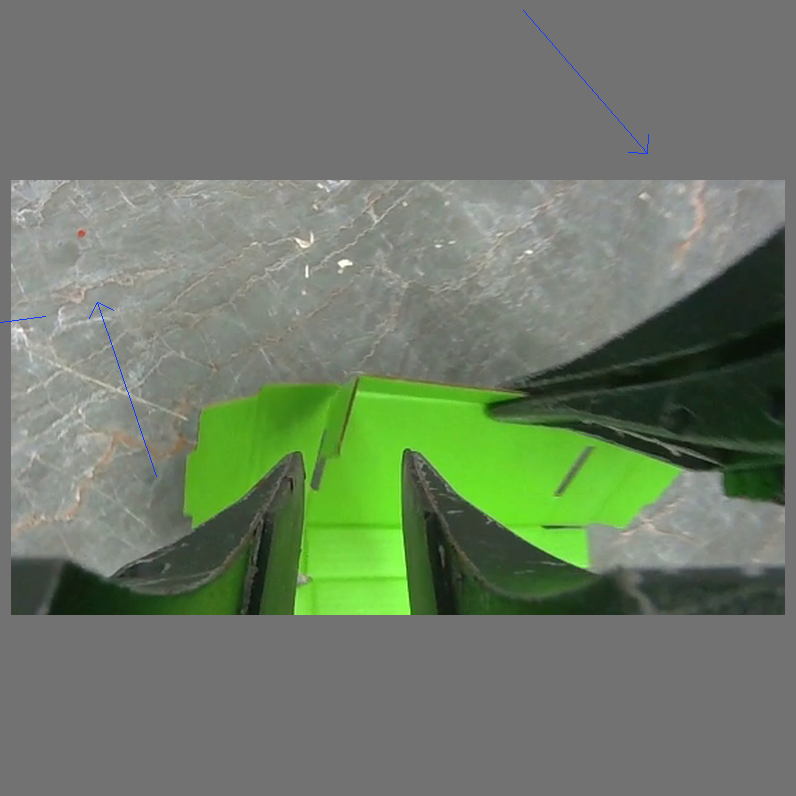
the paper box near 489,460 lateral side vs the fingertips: Right.
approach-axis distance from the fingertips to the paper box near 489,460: 2.0 in.
